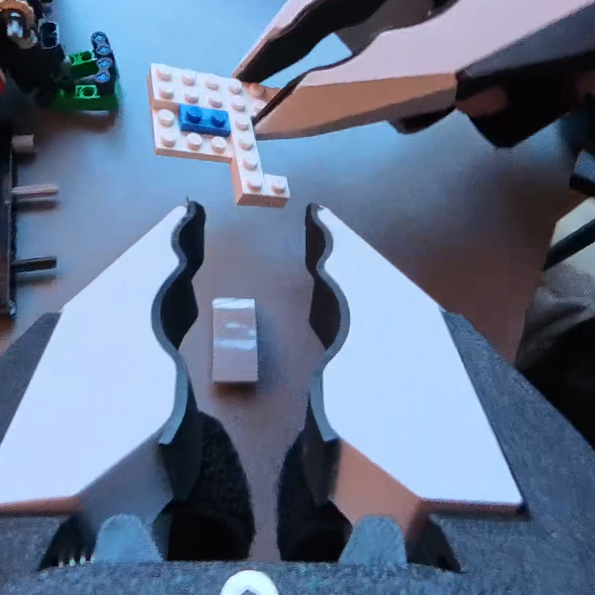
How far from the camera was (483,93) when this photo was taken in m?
0.153

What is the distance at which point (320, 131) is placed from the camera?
155 millimetres

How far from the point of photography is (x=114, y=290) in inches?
3.86

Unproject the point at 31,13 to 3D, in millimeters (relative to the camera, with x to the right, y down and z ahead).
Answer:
(-97, -104, 163)

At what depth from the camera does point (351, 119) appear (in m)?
0.150

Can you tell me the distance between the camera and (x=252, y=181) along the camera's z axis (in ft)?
0.467

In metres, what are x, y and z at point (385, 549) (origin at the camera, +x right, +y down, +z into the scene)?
(0.010, 0.029, 0.061)

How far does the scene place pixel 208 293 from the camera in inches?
7.46

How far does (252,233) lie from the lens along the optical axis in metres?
0.204

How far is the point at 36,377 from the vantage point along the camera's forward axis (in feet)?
0.257

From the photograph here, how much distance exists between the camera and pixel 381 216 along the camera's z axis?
221mm
